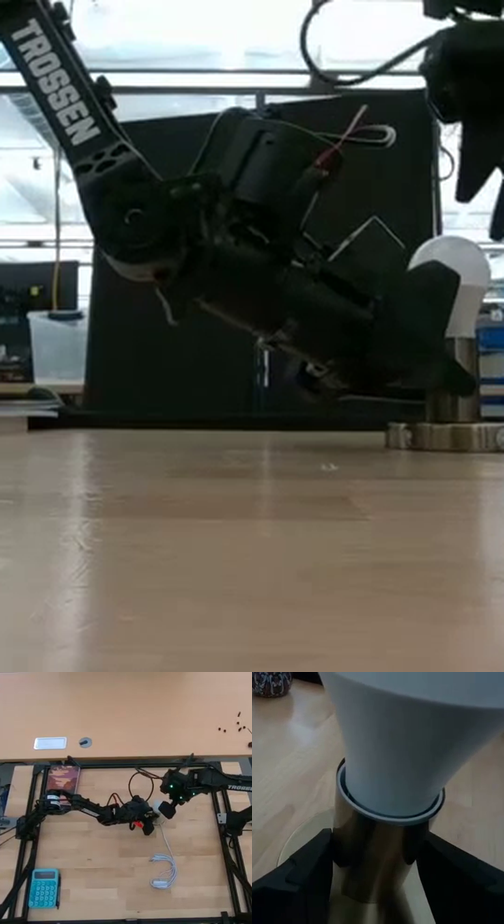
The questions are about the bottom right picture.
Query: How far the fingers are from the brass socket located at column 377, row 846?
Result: 31 millimeters
